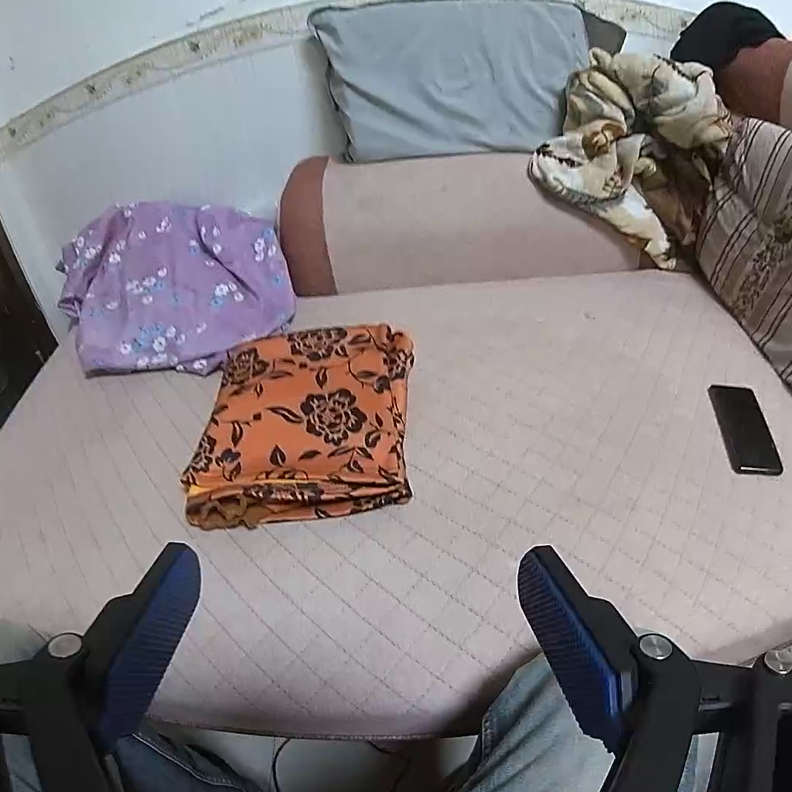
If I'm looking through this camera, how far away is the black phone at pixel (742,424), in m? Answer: 0.438 metres
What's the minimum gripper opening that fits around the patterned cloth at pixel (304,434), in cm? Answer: 23.1 centimetres
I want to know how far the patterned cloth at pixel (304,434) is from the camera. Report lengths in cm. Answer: 50.5 centimetres
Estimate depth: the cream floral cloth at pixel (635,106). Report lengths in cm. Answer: 64.0 centimetres
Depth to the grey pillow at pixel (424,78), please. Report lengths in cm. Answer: 75.4 centimetres
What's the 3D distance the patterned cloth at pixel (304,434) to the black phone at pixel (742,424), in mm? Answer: 532 millimetres
